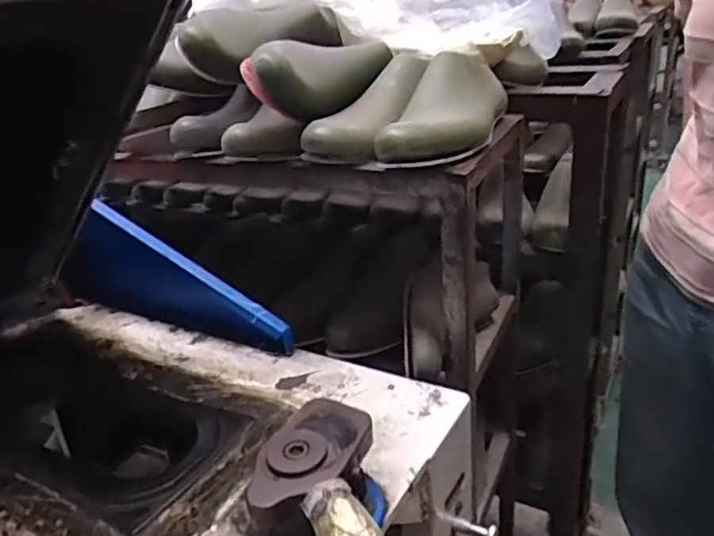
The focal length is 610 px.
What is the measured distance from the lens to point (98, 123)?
0.57 m

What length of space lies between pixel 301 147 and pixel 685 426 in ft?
2.18

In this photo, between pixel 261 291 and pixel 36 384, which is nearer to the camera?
pixel 36 384

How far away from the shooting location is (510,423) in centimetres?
100.1

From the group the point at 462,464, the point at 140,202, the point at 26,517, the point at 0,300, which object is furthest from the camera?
the point at 140,202

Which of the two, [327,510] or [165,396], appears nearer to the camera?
[327,510]

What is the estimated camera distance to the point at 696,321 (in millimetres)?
758

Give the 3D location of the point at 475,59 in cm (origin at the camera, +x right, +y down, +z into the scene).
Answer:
(13.8, -24.2, 70.9)

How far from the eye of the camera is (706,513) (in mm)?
894

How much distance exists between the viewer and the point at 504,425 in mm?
1002

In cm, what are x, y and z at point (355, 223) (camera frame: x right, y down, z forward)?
(-0.2, -7.3, 99.4)

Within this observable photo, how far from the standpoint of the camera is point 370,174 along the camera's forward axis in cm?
61.6

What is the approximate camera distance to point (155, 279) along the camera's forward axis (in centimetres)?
74.5

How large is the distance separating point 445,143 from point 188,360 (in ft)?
1.22

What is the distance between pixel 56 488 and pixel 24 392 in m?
0.19

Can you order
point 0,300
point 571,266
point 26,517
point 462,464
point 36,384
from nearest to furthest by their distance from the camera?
point 26,517 → point 462,464 → point 36,384 → point 0,300 → point 571,266

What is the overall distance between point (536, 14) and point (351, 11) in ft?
0.79

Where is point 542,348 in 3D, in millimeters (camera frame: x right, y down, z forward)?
(290, 126, 955)

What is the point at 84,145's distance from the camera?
1.919 feet

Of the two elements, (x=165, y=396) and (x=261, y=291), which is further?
(x=261, y=291)

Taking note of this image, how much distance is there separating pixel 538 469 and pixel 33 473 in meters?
0.79

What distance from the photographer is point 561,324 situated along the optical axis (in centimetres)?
93.1

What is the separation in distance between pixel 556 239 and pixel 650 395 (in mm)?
274
